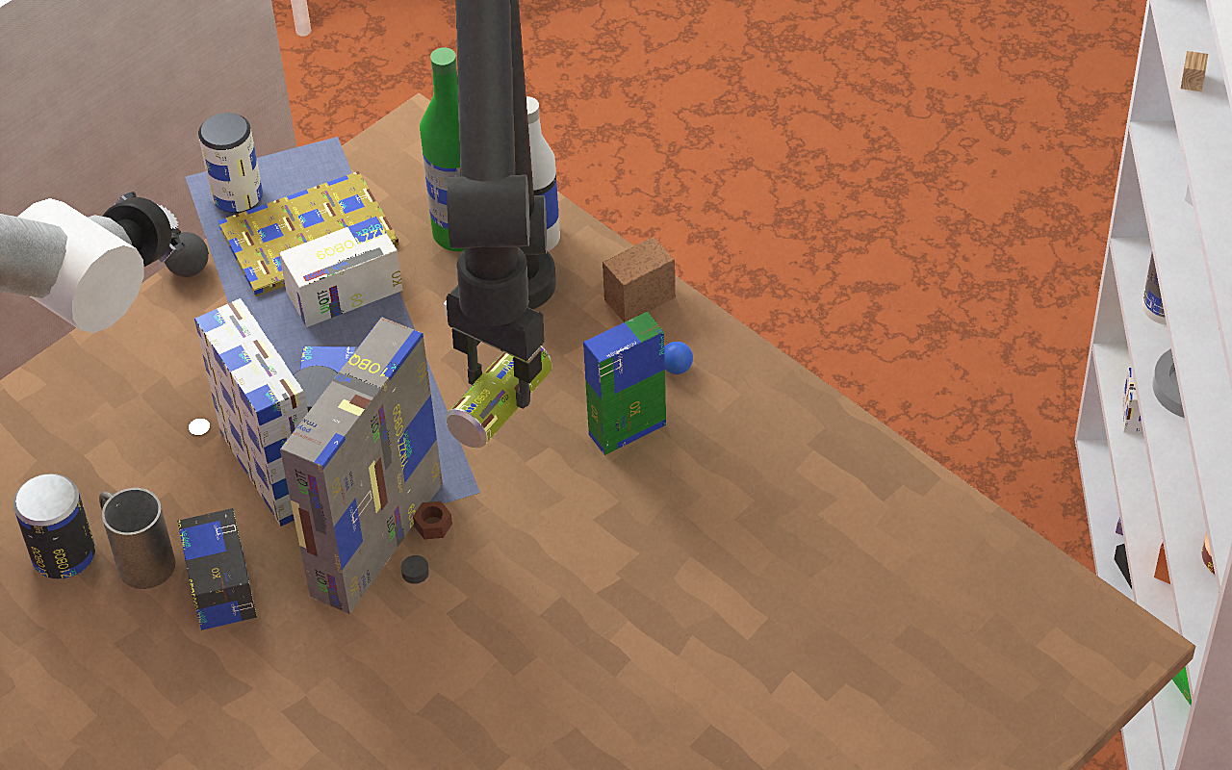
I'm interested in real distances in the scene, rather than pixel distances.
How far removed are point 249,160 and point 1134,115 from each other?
119.9 centimetres

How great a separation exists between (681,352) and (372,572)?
469 mm

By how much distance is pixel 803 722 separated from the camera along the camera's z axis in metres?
2.884

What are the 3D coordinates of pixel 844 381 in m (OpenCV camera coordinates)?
(0.368, -0.005, 4.254)

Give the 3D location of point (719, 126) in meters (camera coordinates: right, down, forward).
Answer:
(0.181, -0.453, 4.634)

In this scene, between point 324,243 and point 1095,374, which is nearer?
point 324,243

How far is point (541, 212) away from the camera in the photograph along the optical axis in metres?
3.189

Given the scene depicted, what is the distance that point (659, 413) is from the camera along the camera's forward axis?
3132mm

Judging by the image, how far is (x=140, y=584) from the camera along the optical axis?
301.9 centimetres

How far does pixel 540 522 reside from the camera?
3.070 metres

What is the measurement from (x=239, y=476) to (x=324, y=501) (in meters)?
0.319

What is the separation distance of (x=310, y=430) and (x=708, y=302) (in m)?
0.657

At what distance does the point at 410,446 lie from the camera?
298.1 centimetres

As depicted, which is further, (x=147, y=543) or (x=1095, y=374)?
(x=1095, y=374)

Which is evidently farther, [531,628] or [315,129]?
[315,129]

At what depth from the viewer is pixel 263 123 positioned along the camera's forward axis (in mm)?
3865

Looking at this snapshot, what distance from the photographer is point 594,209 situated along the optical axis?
451.5 cm

